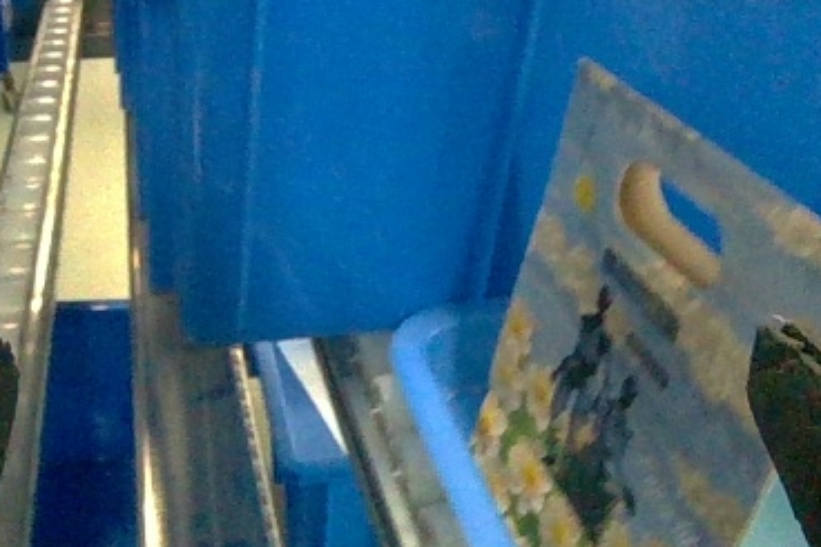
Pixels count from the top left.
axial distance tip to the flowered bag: 9.5 centimeters.
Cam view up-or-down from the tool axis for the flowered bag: Down.
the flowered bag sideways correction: 7.5 centimeters to the right.
